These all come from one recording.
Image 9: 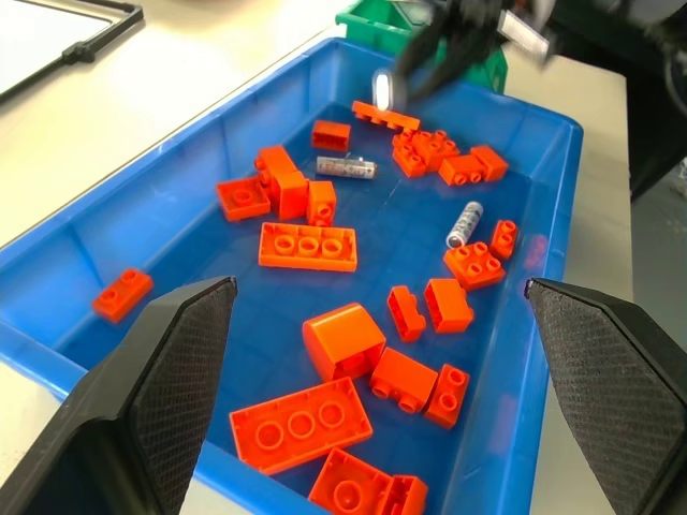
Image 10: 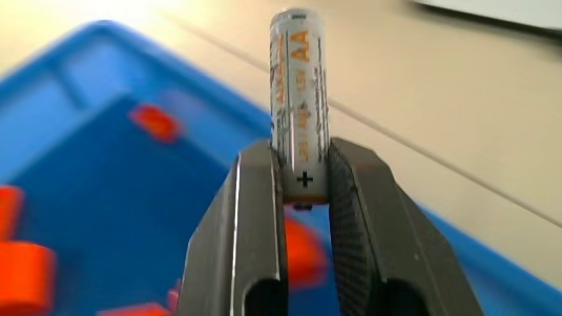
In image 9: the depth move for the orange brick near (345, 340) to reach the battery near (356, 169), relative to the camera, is farther
